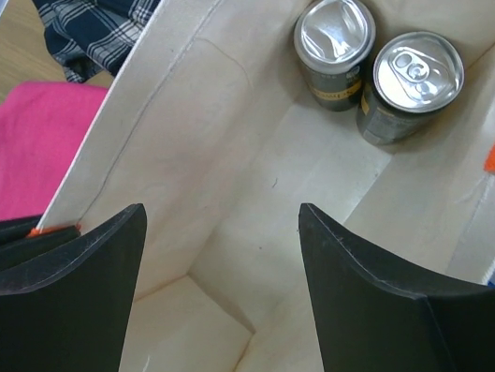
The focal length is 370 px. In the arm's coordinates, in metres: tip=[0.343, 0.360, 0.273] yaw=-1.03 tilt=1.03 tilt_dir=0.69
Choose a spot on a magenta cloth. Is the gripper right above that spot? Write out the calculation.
Magenta cloth: at (32, 135)
Going straight down, the gripper lands at: (289, 213)
Gap right in the picture ~ -0.305 m
Gap up in the picture ~ 0.098 m
Picture right, in the arm's axes = (cos(yaw), sin(yaw)) = (cos(-1.03), sin(-1.03)) = (0.515, -0.857)
Picture up, in the arm's axes = (-sin(yaw), cos(yaw)) = (0.857, 0.515)
Move = gap right * picture right + gap up * picture up = -0.305 * (0.515, -0.857) + 0.098 * (0.857, 0.515) = (-0.073, 0.312) m
Target = tip + move = (0.343, 0.360) + (-0.073, 0.312) = (0.270, 0.672) m
Length of the move = sqrt((-0.073)**2 + 0.312**2) = 0.320 m
Lined up (within 0.02 m)? 0.320 >= 0.02, so no
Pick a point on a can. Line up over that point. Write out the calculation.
Can: at (336, 30)
Going straight down, the gripper lands at: (289, 213)
Gap right in the picture ~ 0.053 m
Gap up in the picture ~ 0.122 m
Picture right, in the arm's axes = (cos(yaw), sin(yaw)) = (cos(-1.03), sin(-1.03)) = (0.515, -0.857)
Picture up, in the arm's axes = (-sin(yaw), cos(yaw)) = (0.857, 0.515)
Move = gap right * picture right + gap up * picture up = 0.053 * (0.515, -0.857) + 0.122 * (0.857, 0.515) = (0.132, 0.017) m
Target = tip + move = (0.343, 0.360) + (0.132, 0.017) = (0.475, 0.377) m
Length of the move = sqrt(0.132**2 + 0.017**2) = 0.133 m
Already lined up (within 0.02 m)? 0.133 >= 0.02, so no
